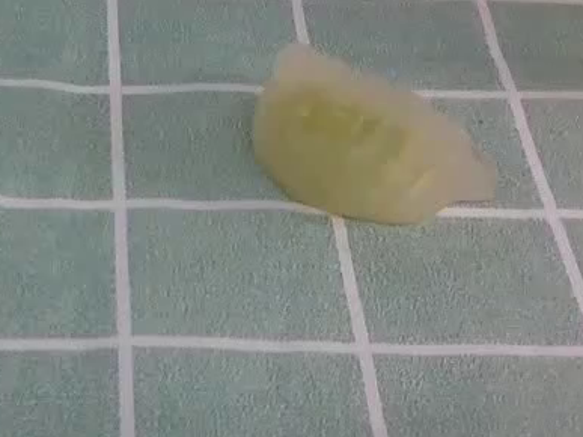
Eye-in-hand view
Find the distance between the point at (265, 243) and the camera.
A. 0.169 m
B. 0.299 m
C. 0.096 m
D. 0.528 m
B
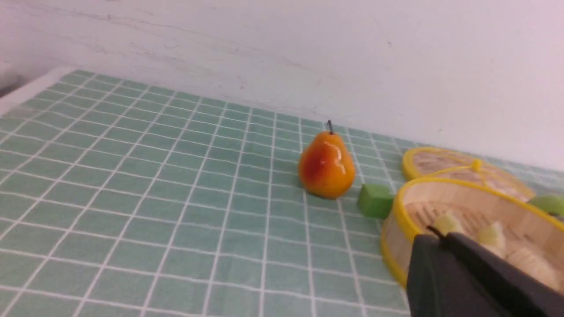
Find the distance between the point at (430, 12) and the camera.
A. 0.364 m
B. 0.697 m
B
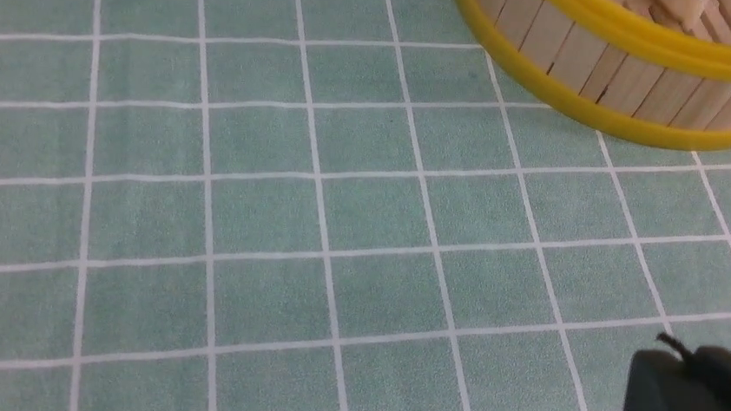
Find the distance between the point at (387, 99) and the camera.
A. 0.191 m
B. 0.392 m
B
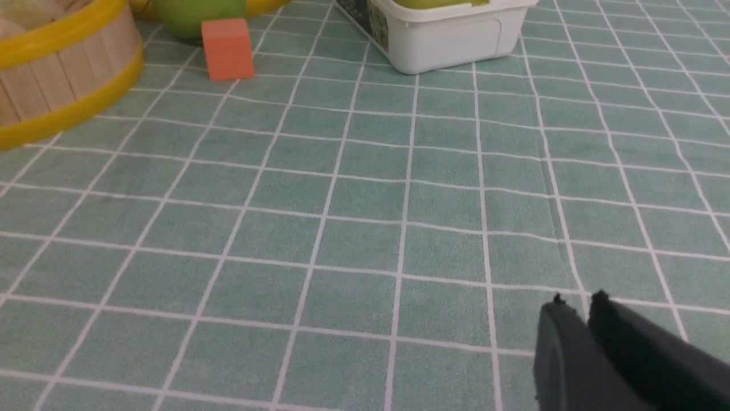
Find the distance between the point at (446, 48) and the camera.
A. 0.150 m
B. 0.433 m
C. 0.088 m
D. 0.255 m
B
